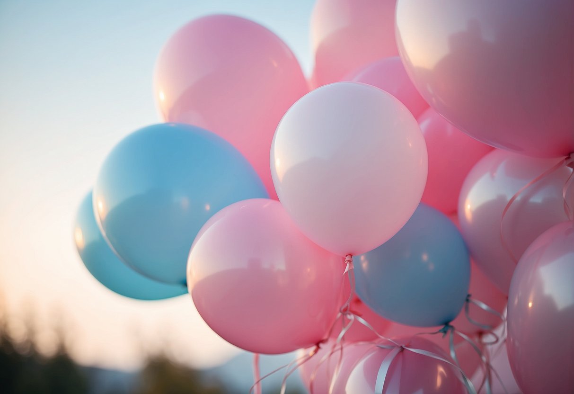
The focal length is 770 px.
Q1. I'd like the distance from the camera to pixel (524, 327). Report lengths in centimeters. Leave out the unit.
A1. 103.3

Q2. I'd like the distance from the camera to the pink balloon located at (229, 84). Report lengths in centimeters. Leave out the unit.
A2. 136.5

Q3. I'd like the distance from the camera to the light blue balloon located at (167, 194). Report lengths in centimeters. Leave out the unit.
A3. 122.9

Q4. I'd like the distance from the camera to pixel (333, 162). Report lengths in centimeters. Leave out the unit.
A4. 103.7

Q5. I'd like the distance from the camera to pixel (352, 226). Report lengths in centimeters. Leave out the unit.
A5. 105.8

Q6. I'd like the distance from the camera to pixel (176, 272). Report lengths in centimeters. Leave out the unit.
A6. 129.1

